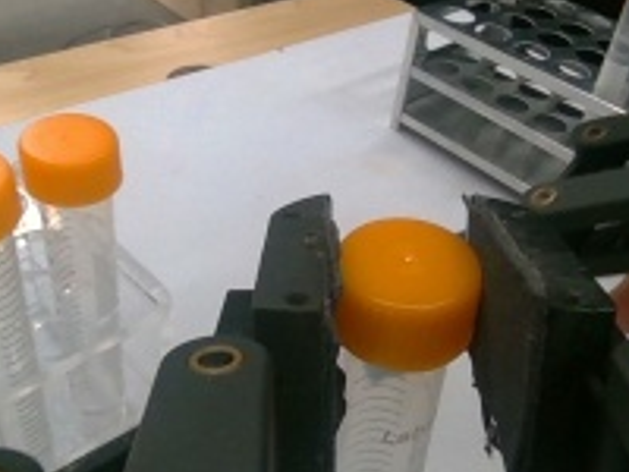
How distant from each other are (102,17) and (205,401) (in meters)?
2.218

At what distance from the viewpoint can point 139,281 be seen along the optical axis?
184 millimetres

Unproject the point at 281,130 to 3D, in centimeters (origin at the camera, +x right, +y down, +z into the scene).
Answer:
(-1.9, -6.0, 39.3)

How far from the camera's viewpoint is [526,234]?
0.092 meters

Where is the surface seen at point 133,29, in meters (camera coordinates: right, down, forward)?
(-0.533, -0.608, 2.037)

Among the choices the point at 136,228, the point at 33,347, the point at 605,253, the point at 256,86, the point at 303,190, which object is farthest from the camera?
the point at 256,86

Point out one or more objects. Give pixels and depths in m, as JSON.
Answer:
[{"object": "orange cap", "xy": [407, 294], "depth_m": 0.089}]

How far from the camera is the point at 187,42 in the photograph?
50.9cm

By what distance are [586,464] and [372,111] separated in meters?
0.361

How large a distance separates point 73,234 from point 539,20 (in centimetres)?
30.6

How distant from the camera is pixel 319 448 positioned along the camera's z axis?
7.9cm

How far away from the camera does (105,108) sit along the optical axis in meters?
0.386

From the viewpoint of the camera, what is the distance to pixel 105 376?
7.47 inches

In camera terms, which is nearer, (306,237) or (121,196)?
(306,237)

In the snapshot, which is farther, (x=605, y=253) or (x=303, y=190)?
(x=303, y=190)

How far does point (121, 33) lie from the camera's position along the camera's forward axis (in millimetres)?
2016

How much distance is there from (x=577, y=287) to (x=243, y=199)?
271 mm

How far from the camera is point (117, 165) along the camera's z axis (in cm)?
15.2
